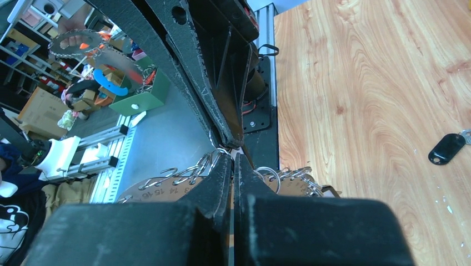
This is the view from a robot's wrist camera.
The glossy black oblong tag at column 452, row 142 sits 30 cm from the camera.
